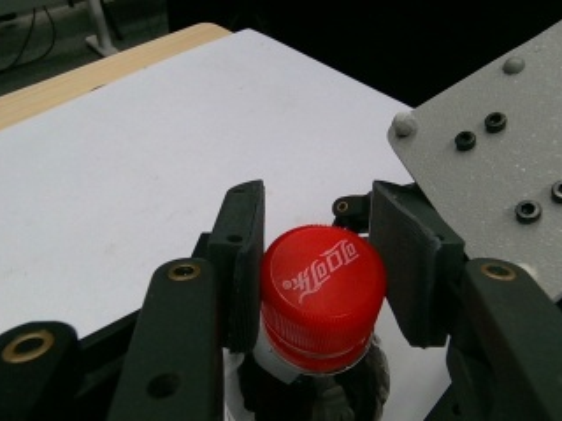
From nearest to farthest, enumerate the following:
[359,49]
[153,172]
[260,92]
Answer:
[153,172] → [260,92] → [359,49]

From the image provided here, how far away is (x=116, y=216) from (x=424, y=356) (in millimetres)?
287

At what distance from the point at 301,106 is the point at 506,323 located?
0.445m

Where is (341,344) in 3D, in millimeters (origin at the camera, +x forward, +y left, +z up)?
(86, -14, -31)

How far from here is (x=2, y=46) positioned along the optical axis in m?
1.667

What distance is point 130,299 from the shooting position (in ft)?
0.992

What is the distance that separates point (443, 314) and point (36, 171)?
412mm

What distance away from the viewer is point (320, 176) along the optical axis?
1.319 feet

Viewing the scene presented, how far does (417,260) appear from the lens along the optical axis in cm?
8.2

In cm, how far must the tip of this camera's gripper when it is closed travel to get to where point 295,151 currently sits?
32.0

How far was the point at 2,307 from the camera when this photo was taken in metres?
0.291

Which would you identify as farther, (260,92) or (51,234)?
(260,92)

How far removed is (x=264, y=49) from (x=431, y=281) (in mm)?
543

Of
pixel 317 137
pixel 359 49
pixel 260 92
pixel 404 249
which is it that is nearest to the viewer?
pixel 404 249

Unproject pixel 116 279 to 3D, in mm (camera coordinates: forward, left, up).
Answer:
(312, 133, -56)

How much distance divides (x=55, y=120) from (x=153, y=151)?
12.4 cm

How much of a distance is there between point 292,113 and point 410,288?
407 millimetres

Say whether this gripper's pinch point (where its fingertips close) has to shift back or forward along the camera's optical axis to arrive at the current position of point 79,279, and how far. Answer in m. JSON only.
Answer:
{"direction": "forward", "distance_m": 0.196}

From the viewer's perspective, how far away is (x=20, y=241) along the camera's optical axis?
329mm

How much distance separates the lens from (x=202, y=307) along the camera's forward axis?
0.064 meters

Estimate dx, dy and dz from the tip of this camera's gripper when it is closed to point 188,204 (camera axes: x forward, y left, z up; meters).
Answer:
(0.253, 0.100, 0.013)

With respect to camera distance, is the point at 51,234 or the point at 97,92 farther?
the point at 97,92

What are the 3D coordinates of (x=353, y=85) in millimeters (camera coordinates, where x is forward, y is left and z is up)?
(517, -100, 171)

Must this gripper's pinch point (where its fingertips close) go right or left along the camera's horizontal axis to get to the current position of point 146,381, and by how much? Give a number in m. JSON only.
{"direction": "left", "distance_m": 0.030}

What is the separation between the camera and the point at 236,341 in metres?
0.082

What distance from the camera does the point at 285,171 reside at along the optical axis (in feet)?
1.323
